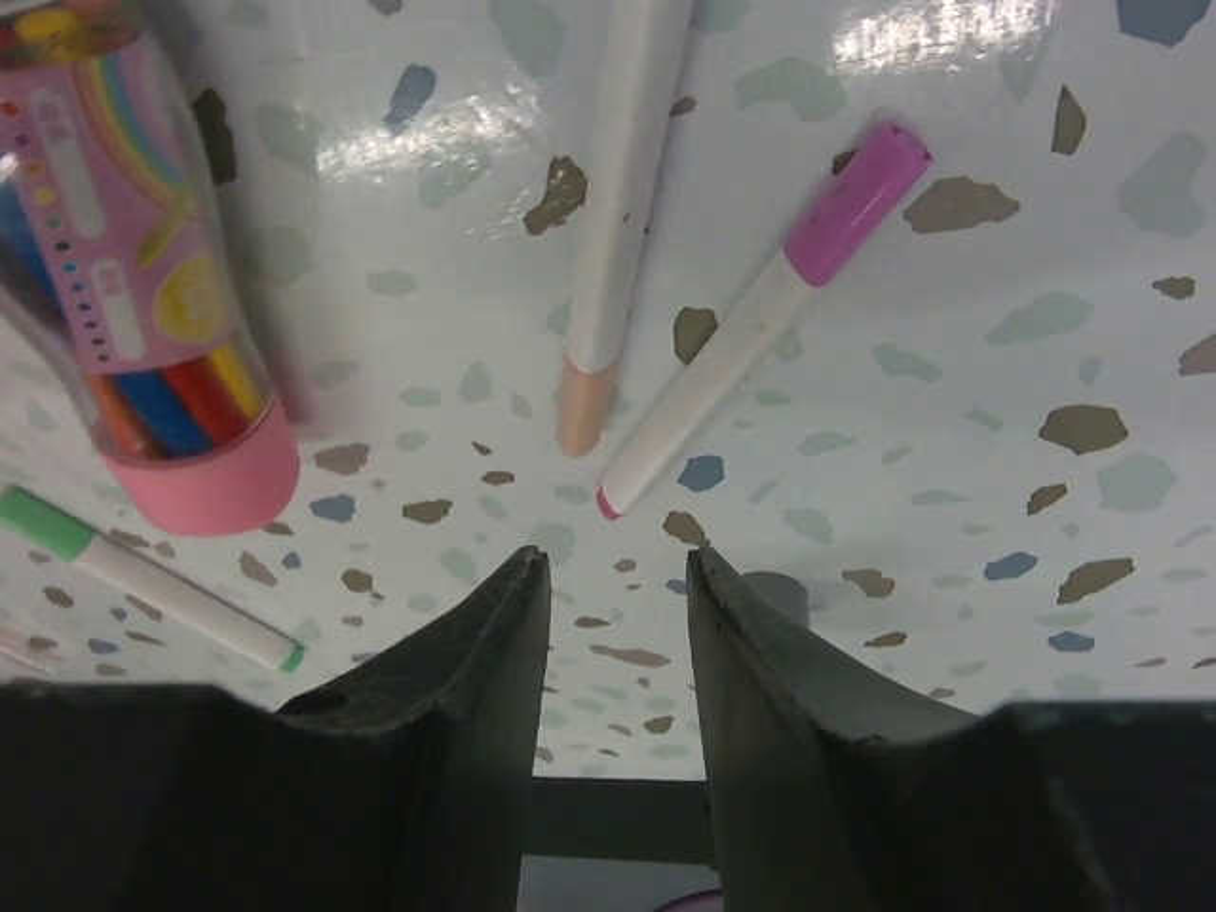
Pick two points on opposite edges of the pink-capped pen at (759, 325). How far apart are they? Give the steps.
Actual size: about 1.2 cm
Opposite edges: (736, 306), (776, 339)
Size in the image = sqrt((776 - 736)^2 + (339 - 306)^2) = 52 px
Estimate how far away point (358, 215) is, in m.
0.16
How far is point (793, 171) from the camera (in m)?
0.15
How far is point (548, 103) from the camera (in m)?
0.14
